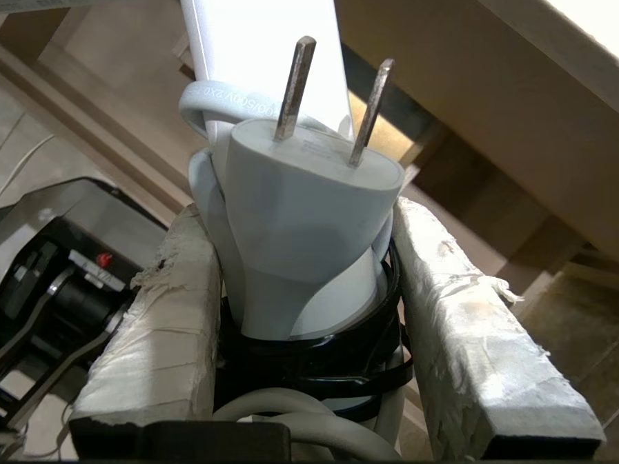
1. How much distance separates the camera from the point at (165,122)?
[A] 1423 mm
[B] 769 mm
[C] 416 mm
[B] 769 mm
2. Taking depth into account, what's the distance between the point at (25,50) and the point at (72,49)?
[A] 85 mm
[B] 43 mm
[A] 85 mm
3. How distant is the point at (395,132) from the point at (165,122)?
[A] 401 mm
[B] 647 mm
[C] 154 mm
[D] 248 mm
[A] 401 mm
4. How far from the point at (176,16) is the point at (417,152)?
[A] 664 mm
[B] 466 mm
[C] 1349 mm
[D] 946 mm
[B] 466 mm
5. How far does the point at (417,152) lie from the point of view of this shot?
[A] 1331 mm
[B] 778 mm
[B] 778 mm
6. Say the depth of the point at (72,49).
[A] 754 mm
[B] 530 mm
[A] 754 mm
